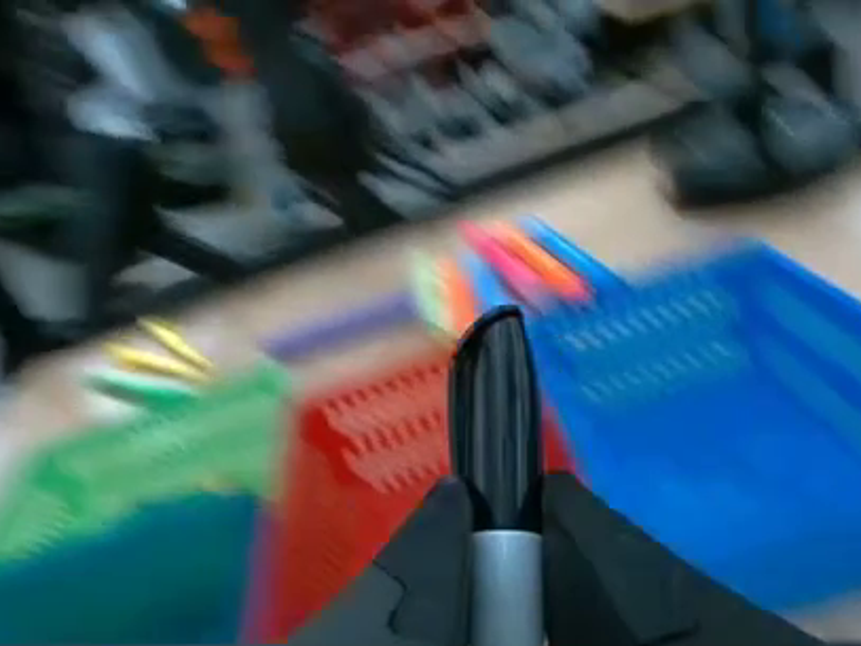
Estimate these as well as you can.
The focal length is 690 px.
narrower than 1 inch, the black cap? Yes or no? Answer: yes
